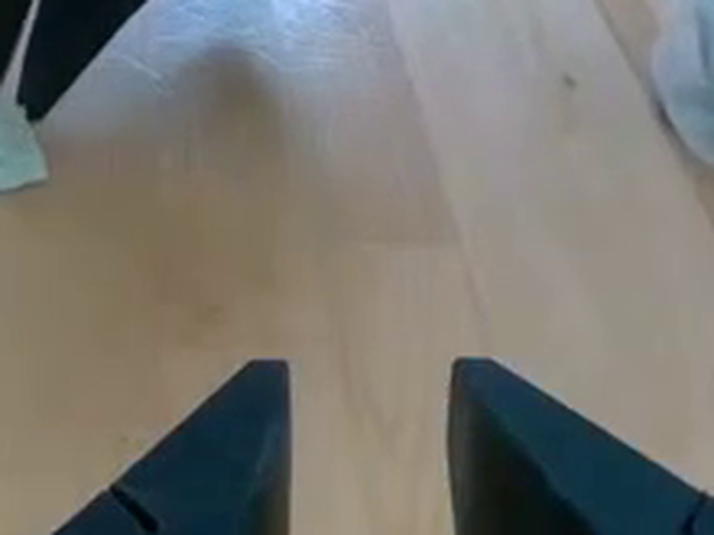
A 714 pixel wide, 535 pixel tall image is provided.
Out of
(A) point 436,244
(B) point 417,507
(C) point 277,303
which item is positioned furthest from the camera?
(A) point 436,244

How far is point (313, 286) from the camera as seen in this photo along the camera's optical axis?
0.30 meters

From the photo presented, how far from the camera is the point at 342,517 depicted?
259 mm

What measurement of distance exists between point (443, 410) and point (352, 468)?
33 millimetres

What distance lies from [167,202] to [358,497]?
107 mm

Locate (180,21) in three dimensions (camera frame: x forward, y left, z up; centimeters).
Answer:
(37.1, 6.4, 8.9)

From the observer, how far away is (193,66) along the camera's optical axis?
356 mm

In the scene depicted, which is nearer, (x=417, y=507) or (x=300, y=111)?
(x=417, y=507)

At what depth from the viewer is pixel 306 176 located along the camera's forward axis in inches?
13.18

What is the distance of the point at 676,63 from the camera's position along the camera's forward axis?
397 millimetres

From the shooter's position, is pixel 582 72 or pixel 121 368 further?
pixel 582 72

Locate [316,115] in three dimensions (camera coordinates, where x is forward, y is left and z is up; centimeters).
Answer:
(35.6, 1.5, 5.2)

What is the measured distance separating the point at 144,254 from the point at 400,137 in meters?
0.10

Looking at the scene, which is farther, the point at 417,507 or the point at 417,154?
the point at 417,154

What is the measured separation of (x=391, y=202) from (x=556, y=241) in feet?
0.18

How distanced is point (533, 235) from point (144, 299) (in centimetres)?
12.9

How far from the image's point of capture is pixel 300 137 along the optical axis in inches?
13.61

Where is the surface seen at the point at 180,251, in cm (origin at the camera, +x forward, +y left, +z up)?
(30.1, 5.2, 0.5)

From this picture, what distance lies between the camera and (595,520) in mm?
73

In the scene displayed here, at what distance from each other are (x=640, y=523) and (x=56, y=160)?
10.54 inches

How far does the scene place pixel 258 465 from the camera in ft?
0.26

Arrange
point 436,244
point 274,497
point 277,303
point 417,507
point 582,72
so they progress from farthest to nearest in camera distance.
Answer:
point 582,72 > point 436,244 > point 277,303 > point 417,507 > point 274,497

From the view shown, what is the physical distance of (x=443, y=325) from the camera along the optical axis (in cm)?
30.9
